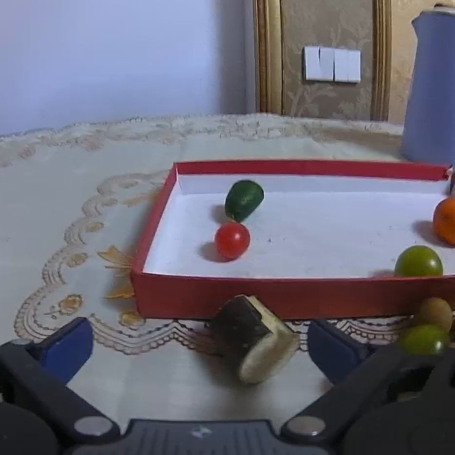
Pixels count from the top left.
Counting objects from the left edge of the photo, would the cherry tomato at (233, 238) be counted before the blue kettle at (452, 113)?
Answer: yes
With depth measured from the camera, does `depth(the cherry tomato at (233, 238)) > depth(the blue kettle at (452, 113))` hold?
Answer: no
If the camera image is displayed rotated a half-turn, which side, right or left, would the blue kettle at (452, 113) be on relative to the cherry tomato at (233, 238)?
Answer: left
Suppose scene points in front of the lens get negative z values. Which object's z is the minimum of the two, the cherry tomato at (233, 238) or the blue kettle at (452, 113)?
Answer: the blue kettle
